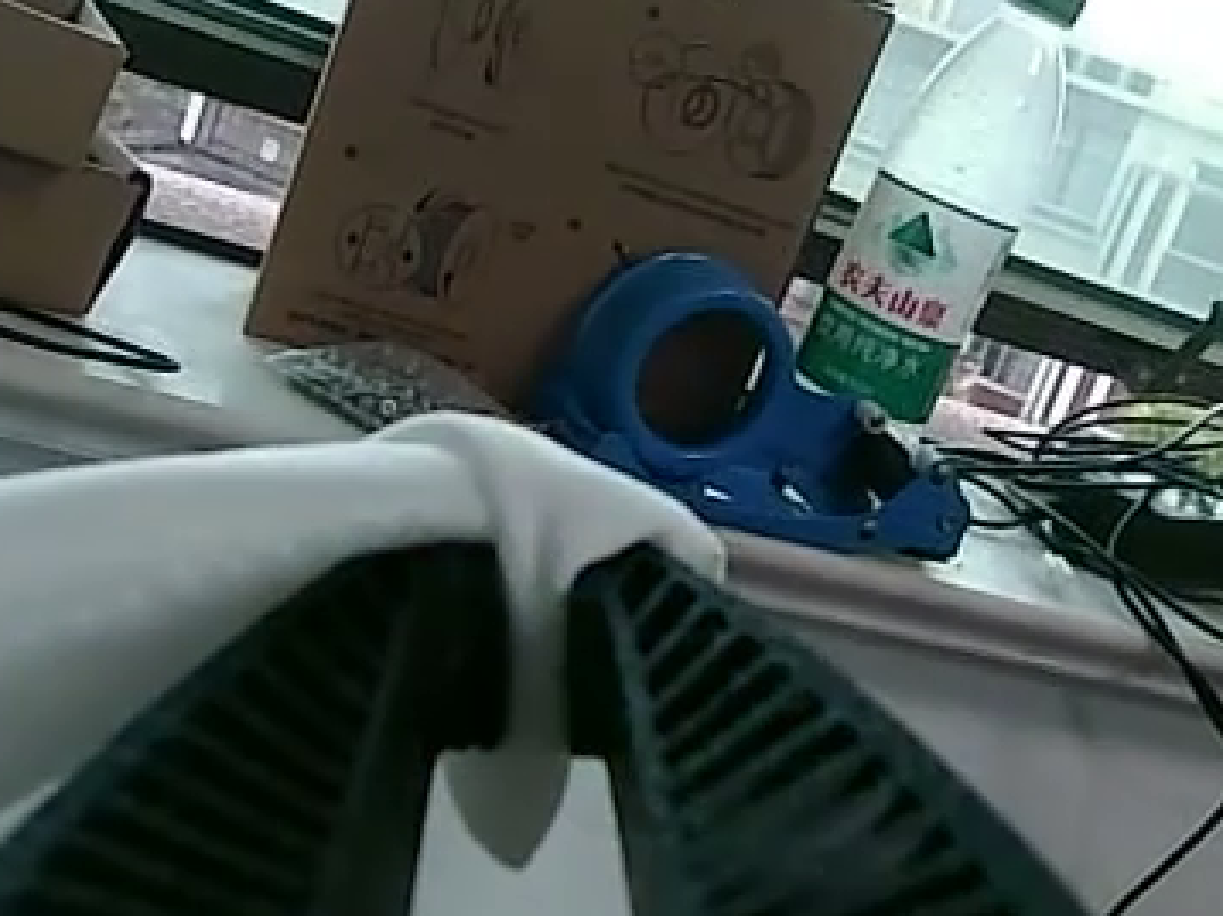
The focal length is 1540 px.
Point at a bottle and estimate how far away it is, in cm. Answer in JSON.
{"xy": [944, 240], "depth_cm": 59.8}
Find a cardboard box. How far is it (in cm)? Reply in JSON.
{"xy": [575, 121], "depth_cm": 51.4}
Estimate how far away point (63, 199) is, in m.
0.436
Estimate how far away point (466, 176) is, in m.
0.505
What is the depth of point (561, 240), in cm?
52.0
